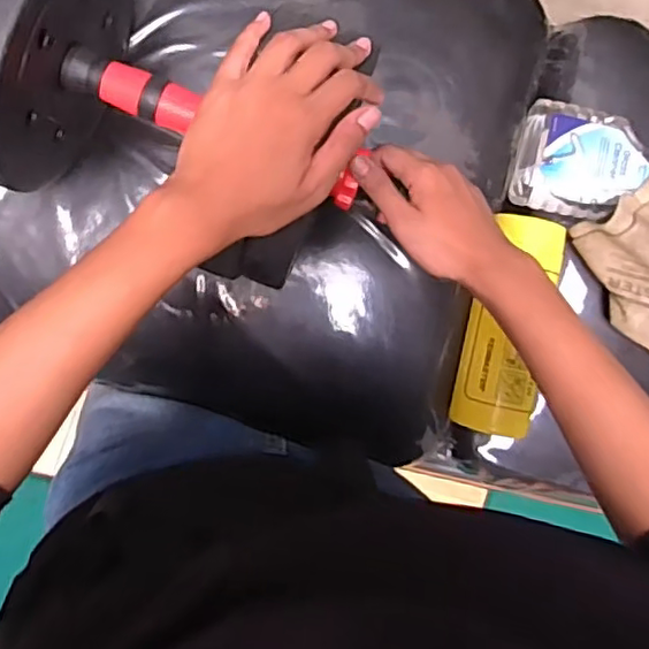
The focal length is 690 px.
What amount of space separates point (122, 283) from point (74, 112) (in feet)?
0.78

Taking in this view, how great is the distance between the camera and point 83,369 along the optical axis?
34.4cm

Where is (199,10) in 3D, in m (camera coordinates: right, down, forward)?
(-0.108, -0.272, 0.560)

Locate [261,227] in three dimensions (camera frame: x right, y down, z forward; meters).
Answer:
(-0.035, -0.056, 0.372)

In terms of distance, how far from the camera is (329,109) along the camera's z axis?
0.37m

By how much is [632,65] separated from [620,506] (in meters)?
0.44

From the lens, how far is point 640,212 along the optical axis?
573 millimetres

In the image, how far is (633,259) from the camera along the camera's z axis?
58.1 cm

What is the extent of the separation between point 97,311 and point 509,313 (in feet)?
0.80

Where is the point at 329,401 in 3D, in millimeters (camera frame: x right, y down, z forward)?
(3, 56, 574)

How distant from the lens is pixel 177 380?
0.60m

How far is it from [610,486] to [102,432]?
1.325ft

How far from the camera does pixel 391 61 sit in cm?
57.0

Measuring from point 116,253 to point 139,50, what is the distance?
0.29 m

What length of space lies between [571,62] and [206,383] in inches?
17.65

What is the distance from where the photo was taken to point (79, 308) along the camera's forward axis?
1.106ft

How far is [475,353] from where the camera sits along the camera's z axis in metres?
0.58

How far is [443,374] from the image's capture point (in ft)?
2.01
